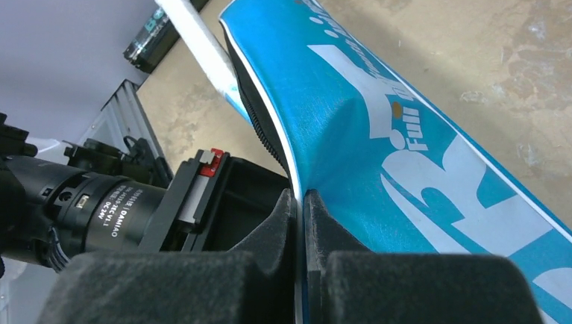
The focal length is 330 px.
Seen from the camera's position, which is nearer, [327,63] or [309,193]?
[309,193]

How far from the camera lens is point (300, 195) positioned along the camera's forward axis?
130 millimetres

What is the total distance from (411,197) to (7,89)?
776 millimetres

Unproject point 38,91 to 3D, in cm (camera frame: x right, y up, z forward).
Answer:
(-49.7, 14.2, 67.3)

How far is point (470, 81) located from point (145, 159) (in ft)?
1.726

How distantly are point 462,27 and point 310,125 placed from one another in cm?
29.8

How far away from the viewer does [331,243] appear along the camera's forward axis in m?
0.083

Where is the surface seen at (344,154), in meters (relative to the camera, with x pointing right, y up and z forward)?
(0.031, 0.004, 0.168)

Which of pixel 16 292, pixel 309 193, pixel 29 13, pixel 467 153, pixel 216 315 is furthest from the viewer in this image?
pixel 16 292

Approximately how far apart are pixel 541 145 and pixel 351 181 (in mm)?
227

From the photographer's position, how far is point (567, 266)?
19.3 cm

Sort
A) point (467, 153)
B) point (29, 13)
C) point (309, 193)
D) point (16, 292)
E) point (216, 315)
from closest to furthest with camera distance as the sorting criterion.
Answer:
point (216, 315) → point (309, 193) → point (467, 153) → point (29, 13) → point (16, 292)

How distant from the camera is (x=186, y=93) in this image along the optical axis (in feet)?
1.997

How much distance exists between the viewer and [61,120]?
0.734 metres

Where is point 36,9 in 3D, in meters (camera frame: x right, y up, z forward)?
(-0.432, 0.264, 0.581)

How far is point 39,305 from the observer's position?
0.664m

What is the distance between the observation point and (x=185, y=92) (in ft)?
2.001

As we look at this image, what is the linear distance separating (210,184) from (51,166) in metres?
0.103

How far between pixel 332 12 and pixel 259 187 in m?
0.354

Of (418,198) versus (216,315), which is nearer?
(216,315)

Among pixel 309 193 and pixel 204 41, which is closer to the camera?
pixel 309 193

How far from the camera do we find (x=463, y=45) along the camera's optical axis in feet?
1.125

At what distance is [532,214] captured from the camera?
21.0cm
